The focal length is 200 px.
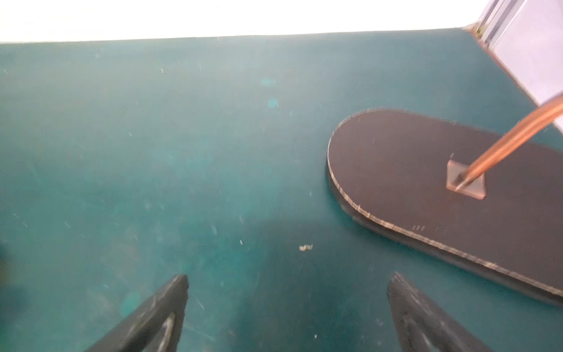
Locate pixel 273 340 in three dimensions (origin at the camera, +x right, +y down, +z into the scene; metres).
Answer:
(-0.006, 0.100, 0.135)

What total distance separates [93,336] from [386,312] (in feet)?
0.657

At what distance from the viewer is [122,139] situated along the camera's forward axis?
0.799ft

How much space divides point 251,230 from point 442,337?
13.3cm

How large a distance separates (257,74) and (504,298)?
0.333 m

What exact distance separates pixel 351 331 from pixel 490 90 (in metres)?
0.318

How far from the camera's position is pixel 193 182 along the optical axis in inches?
8.07

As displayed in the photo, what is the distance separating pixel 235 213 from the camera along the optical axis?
18.4 centimetres

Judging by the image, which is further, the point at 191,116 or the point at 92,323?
the point at 191,116

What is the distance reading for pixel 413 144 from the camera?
19.1 cm

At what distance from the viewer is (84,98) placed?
0.293m

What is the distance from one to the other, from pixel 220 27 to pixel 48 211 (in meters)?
0.357

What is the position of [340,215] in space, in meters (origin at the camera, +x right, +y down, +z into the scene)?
(0.052, 0.032, 0.178)

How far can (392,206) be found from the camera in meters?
0.160

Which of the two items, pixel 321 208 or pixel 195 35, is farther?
pixel 195 35

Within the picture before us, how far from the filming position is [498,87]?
0.259m

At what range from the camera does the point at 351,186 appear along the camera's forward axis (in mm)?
171

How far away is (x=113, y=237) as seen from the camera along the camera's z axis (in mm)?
178

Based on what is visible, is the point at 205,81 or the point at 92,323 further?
the point at 205,81

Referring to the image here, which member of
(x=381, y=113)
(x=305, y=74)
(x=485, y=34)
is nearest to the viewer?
(x=381, y=113)

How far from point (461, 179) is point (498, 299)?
0.263 feet

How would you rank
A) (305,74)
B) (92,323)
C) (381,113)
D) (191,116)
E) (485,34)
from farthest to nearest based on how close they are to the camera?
(485,34)
(305,74)
(191,116)
(381,113)
(92,323)

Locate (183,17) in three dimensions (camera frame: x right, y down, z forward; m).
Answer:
(-0.179, -0.270, 0.366)
